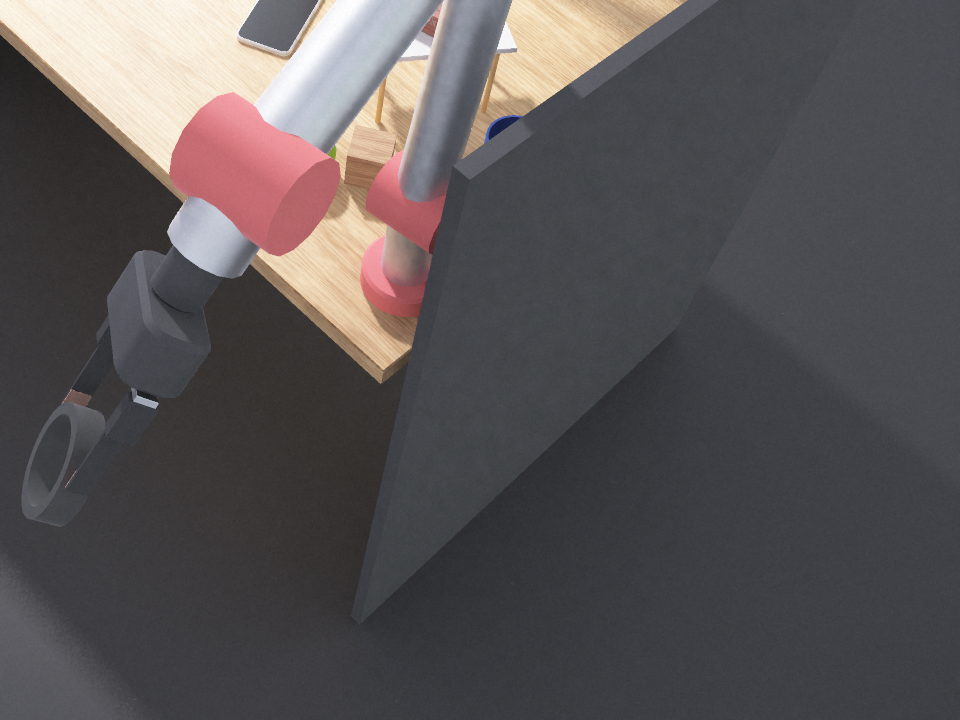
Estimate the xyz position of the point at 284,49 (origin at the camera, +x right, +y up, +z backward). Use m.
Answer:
(-0.264, 0.419, -1.563)

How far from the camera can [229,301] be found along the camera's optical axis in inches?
87.07

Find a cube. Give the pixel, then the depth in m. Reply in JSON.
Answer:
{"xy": [368, 155], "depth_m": 1.430}

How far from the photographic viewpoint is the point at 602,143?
3.894 ft

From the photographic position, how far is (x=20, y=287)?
7.053 feet

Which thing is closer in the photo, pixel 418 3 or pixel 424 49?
pixel 418 3

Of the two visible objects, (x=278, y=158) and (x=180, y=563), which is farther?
(x=180, y=563)

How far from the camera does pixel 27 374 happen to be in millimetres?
2059

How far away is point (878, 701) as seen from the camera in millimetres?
2007

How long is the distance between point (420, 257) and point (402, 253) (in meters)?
0.02

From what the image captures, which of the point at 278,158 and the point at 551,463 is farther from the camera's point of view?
the point at 551,463

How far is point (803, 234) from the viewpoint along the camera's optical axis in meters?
2.56

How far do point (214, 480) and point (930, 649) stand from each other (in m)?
1.31

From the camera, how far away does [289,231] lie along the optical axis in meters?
0.81

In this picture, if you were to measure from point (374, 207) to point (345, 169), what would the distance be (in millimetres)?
206

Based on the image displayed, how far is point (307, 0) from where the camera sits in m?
1.62

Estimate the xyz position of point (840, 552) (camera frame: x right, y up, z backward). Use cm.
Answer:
(66.9, -35.7, -215.0)

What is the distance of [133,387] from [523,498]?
4.365 ft
